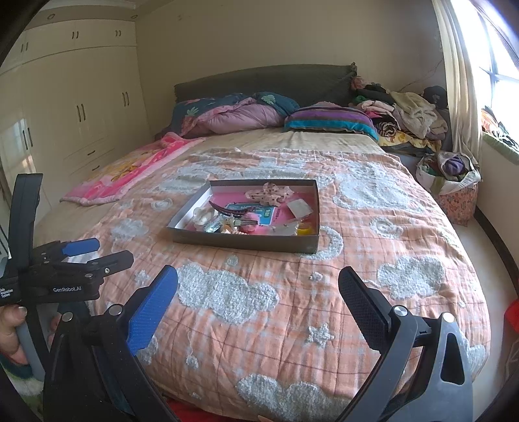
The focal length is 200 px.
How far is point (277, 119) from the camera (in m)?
1.34
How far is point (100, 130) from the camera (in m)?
1.75
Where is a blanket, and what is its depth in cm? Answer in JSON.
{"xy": [112, 180], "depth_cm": 83.8}
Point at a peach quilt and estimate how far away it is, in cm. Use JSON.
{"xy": [256, 333], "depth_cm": 22.8}
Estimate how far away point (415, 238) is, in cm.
31.2
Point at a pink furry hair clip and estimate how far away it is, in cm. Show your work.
Location: (271, 195)
Opposite edges: (250, 190), (286, 198)
Size in the image = √((286 - 250)² + (198 - 190)²) = 37 px
Real size ≈ 9.2 cm
Depth = focal length × real size / size in the image = 200 × 9.2 / 37 = 49.7 cm
